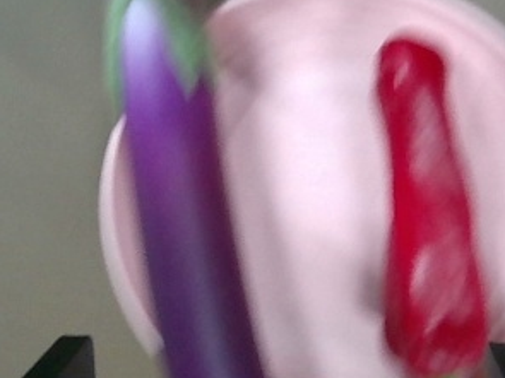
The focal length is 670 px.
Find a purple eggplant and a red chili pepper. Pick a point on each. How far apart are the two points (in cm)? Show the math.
Purple eggplant: at (192, 243), depth ≈ 23.9 cm
Red chili pepper: at (430, 226), depth ≈ 23.5 cm
Offset in the image plane ≈ 8.5 cm
Depth offset = 23.9 - 23.5 = 0.4 cm
Total distance = √(offset in the image plane² + depth offset²) = √(8.5² + 0.4²) = 8.5 cm
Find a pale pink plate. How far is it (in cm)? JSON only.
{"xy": [312, 207], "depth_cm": 28.5}
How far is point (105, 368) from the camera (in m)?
0.321
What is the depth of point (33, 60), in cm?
30.0
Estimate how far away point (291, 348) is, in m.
0.295
